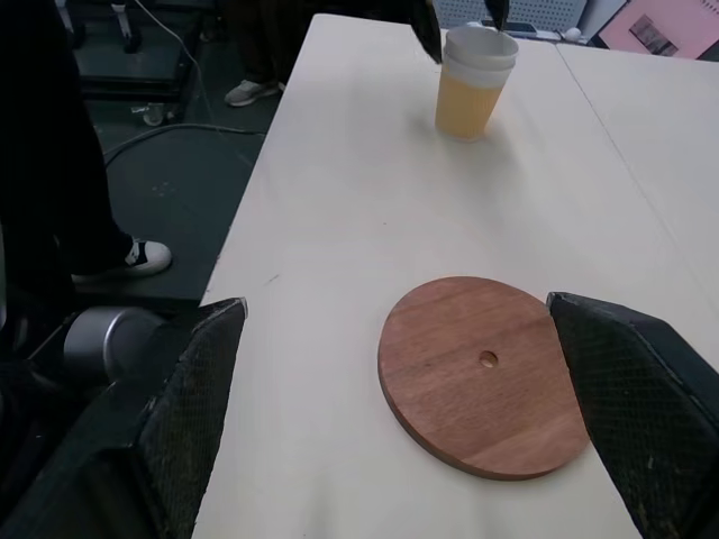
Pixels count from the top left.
From the surface at <442, 148>, how far is the surface at <281, 276> (cm)? Leave out the unit. 23.4
Taking 60 centimetres as the threshold, is the surface at <620, 164> beyond it from the camera? Yes or no? no
Along the camera's depth axis, how much farther is the surface at <462, 460> than the surface at <592, 389> (cm)? Leave out the unit. 15.2
I want to know how far the surface at <462, 460> is from the surface at <269, 294>. [cm] Leave out the unit. 16.3
How much is the distance from the surface at <592, 389> to the surface at <620, 164> (cm)? Leave out the unit. 47.2
Estimate the distance from the camera to the surface at <269, 294>. [cm] Leave out the unit. 31.2
Which is nearest the camera out of the surface at <483, 273> and the surface at <442, 148>? surface at <483, 273>
